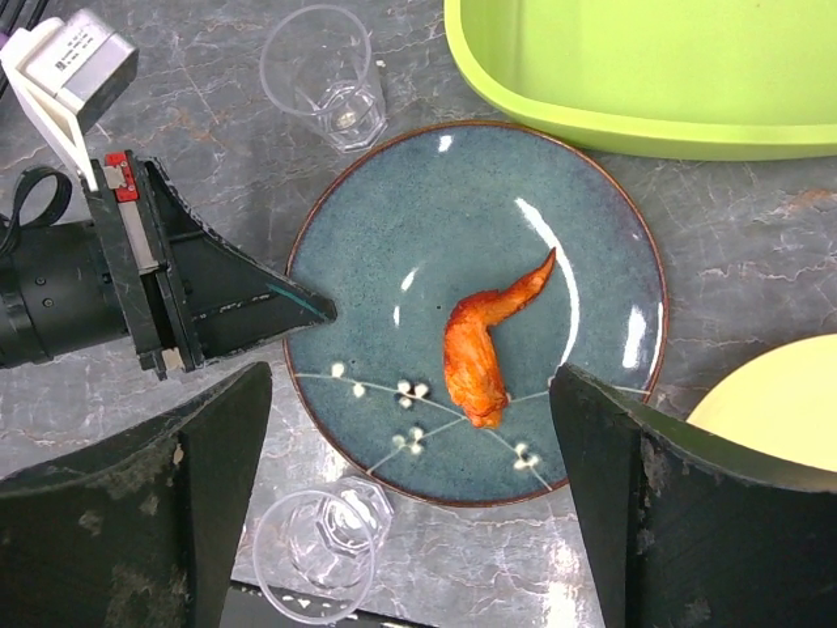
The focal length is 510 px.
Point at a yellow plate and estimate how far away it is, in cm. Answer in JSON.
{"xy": [774, 406], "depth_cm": 27.1}
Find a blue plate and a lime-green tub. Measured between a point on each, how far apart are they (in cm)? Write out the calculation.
Blue plate: at (451, 209), depth ≈ 32.1 cm
Lime-green tub: at (684, 79), depth ≈ 30.2 cm
Gap in the image plane ≈ 15.7 cm
Depth gap = 32.1 − 30.2 = 1.9 cm
Straight-line distance = √(gap in the image plane² + depth gap²) = √(15.7² + 1.9²) = 15.8 cm
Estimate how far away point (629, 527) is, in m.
0.098
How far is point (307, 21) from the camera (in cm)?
31.8
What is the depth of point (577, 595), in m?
0.289
